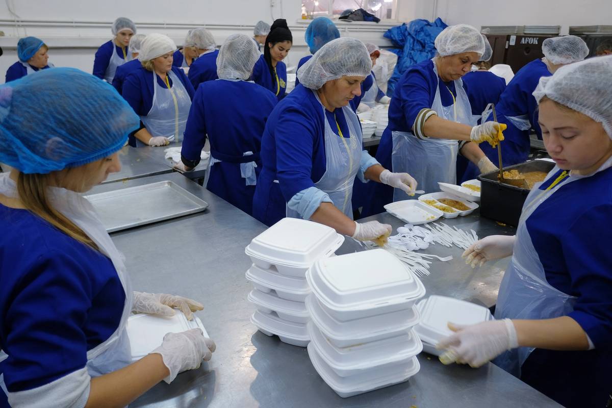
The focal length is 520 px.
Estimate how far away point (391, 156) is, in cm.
268.1
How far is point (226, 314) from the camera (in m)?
1.390
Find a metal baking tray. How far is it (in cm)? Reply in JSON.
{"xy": [144, 205], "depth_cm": 206.3}
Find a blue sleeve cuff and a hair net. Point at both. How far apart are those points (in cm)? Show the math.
Blue sleeve cuff: pixel (308, 201), depth ≈ 164.5 cm
Hair net: pixel (335, 63), depth ≈ 174.0 cm
Difference in the image plane ≈ 47.1 cm
Depth difference = 174.0 − 164.5 = 9.5 cm
Straight-line distance = √(difference in the image plane² + depth difference²) = √(47.1² + 9.5²) = 48.0 cm
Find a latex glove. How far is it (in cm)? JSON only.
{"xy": [478, 342], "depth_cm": 115.2}
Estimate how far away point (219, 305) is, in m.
1.425
